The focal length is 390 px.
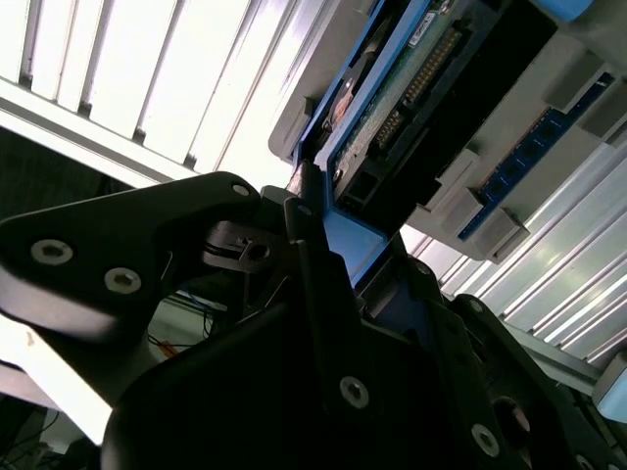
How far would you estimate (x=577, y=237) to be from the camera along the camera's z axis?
1.055 feet

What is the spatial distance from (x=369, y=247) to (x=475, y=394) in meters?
0.062

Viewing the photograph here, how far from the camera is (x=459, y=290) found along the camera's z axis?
0.354 m

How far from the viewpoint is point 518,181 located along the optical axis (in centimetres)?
25.9

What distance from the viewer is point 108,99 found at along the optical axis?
26.8cm

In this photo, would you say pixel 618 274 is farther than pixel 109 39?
Yes

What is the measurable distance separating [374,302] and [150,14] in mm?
229

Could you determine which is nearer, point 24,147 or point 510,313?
point 510,313

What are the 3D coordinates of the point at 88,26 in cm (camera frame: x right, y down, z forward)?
(-14.2, -13.1, 24.4)

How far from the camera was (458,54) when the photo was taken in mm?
105

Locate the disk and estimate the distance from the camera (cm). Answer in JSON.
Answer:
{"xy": [411, 78], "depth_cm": 11.2}

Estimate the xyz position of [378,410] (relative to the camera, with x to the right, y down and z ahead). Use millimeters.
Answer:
(11, 29, 64)

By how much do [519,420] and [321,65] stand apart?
221 millimetres

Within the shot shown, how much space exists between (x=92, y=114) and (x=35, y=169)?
1.120 metres

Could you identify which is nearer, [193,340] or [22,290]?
[22,290]

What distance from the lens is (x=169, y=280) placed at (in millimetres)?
95

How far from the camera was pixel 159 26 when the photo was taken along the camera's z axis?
0.243 meters

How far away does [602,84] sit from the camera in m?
0.228
